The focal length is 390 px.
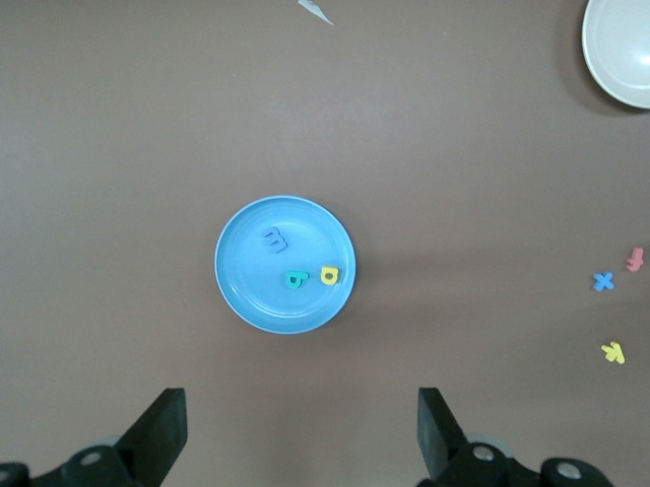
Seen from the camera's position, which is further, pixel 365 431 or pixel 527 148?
pixel 365 431

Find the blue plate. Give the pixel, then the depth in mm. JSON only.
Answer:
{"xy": [244, 294], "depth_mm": 572}

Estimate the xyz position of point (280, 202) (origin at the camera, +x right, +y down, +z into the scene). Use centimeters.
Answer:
(-6.5, -6.3, 54.1)

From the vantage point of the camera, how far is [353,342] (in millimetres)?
589

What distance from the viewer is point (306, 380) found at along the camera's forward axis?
60.3 cm

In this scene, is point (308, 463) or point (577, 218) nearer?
point (577, 218)

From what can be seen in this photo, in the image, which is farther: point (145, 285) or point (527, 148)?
point (145, 285)

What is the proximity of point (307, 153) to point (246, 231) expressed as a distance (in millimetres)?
139

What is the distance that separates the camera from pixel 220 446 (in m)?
0.628

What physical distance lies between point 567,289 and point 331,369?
36.3cm

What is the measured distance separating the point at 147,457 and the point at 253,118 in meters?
0.490

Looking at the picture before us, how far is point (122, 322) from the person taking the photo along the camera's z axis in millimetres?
599

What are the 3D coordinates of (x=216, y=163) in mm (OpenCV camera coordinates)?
(-157, -119, 554)

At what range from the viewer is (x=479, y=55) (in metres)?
0.516

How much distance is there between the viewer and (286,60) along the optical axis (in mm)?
527

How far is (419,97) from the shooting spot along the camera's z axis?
52.8cm

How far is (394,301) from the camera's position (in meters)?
0.576

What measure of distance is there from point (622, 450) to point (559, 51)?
59.6cm
